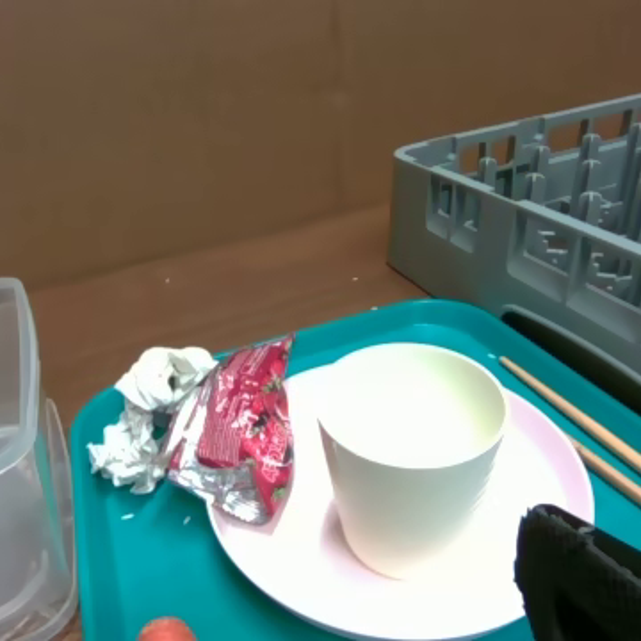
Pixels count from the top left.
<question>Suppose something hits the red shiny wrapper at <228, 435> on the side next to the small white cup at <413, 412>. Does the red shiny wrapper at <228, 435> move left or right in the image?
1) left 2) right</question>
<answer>1)</answer>
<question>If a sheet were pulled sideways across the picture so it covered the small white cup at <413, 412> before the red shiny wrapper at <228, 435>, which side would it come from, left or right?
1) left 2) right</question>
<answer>2)</answer>
